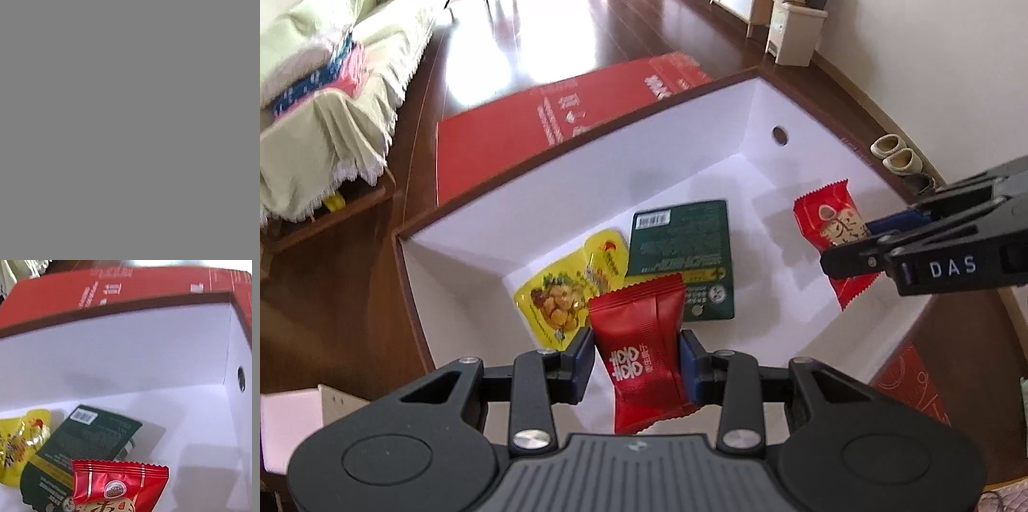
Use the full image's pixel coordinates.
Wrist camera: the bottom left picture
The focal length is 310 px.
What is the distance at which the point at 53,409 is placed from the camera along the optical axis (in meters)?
0.322

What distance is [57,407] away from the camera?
12.69 inches

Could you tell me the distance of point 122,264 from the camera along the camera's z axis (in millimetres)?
1774

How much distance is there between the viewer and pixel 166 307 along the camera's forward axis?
237 mm

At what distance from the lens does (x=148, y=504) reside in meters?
0.124

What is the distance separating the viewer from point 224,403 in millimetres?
294

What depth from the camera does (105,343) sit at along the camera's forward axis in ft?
0.870

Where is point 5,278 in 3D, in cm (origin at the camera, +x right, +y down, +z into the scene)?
(-48.6, -47.1, 121.9)

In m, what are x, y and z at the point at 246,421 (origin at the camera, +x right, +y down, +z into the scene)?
(0.093, 0.024, 0.233)

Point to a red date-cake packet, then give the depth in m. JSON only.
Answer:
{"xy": [117, 501], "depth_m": 0.122}

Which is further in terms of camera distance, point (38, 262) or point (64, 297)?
point (38, 262)

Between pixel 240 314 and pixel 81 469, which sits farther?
pixel 240 314

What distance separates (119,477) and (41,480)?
6.18 inches

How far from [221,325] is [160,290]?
7.93 inches

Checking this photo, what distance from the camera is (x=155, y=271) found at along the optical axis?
461 mm

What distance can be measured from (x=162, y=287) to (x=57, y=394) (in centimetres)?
22.3

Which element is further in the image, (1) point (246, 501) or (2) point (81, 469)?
(1) point (246, 501)

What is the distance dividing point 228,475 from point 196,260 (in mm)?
1708
